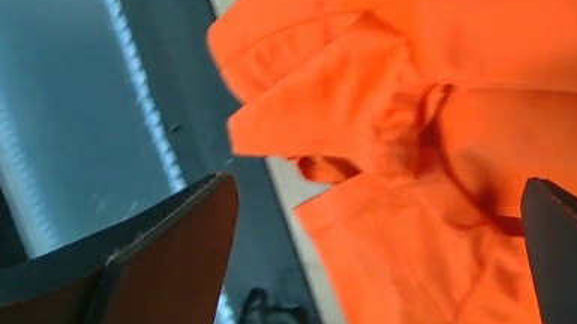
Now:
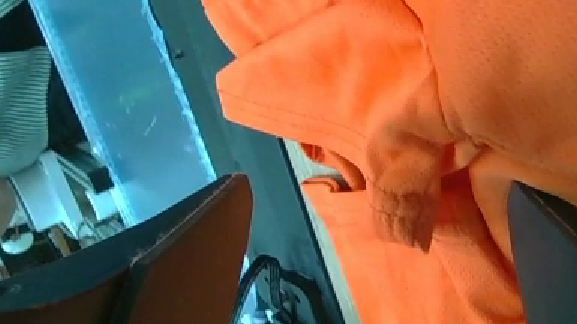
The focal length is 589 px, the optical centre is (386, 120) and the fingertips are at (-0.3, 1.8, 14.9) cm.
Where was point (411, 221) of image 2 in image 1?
[402, 156]
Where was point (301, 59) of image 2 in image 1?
[306, 84]
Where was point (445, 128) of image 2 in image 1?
[422, 83]
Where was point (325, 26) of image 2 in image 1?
[327, 54]
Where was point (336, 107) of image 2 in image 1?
[332, 117]
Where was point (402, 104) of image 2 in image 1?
[388, 89]
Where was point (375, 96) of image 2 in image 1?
[364, 98]
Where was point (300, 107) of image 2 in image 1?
[302, 126]
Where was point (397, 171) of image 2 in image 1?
[391, 125]
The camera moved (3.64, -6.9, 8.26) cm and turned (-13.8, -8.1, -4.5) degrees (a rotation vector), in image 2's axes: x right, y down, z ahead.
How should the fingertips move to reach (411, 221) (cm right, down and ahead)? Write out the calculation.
In image 1: (402, 156)
Lens distortion: small
Corrected for the turn = (402, 156) rotated by (13.8, 8.1, 4.5) degrees = (490, 17)
Parallax in y = 17 - 221 = -204 px
Pixels from centre = 17 - 120 = -103 px
Depth = (focal length * move down - pixels from centre * move ahead) / parallax = (589 * (-6.9) - (-103) * 8.26) / (-204) = (-4064.1 - (-850.78)) / (-204) = -3213.32 / (-204) = 15.8 cm
Right of the camera = (x - centre x) * depth / focal length = (411 - 386) * 15.8 / 589 = 0.7 cm
Down from the camera = (y - centre y) * depth / focal length = (221 - 120) * 15.8 / 589 = 2.7 cm
From the fingertips = (right, down, depth) - fingertips = (0.7, 2.7, 15.8) - (-0.3, 1.8, 14.9) = (1.0, 0.9, 0.9) cm
If I closed now, would that point be between the fingertips? maybe
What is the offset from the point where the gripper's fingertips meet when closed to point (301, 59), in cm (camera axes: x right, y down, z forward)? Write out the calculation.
In image 1: (306, 84)
Lens distortion: small
Corrected for the turn = (306, 84) rotated by (13.8, 8.1, 4.5) degrees = (397, -66)
Parallax in y = -66 - 59 = -125 px
Pixels from centre = -66 - 120 = -186 px
Depth = (focal length * move down - pixels from centre * move ahead) / parallax = (589 * (-6.9) - (-186) * 8.26) / (-125) = (-4064.1 - (-1536.36)) / (-125) = -2527.74 / (-125) = 20.2 cm
Right of the camera = (x - centre x) * depth / focal length = (301 - 386) * 20.2 / 589 = -2.9 cm
Down from the camera = (y - centre y) * depth / focal length = (59 - 120) * 20.2 / 589 = -2.1 cm
From the fingertips = (right, down, depth) - fingertips = (-2.9, -2.1, 20.2) - (-0.3, 1.8, 14.9) = (-2.6, -3.9, 5.3) cm
If I closed now, would that point be between the fingertips? no
